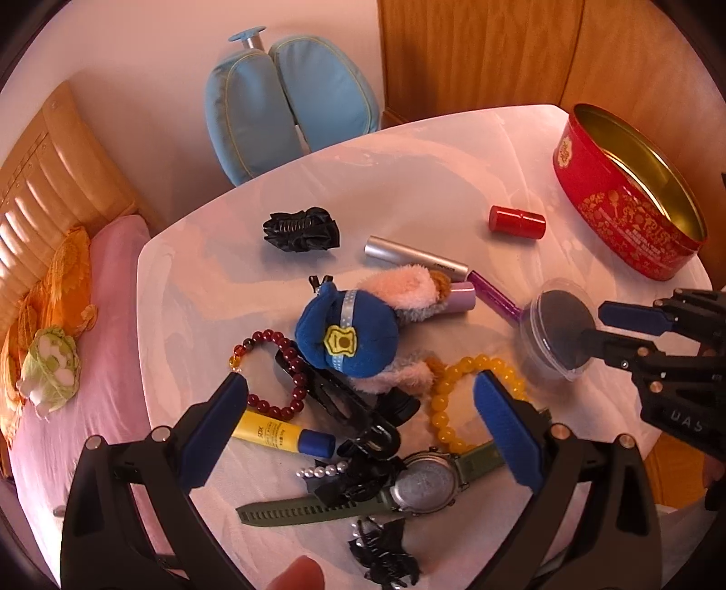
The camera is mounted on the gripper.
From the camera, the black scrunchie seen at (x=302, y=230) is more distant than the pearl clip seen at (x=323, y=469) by 0.08 metres.
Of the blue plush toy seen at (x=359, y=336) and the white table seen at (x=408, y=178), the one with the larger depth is the white table.
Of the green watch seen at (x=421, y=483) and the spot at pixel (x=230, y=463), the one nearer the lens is the green watch seen at (x=421, y=483).
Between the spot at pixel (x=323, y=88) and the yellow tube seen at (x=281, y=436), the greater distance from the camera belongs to the spot at pixel (x=323, y=88).
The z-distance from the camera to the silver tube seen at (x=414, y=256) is 0.22 metres.
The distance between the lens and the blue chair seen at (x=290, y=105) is 0.56 metres.
